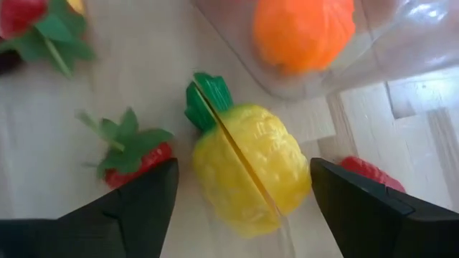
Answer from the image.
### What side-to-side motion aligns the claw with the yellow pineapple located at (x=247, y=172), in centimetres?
left by 0.3 cm

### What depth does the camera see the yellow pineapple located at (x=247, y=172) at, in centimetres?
9.4 cm

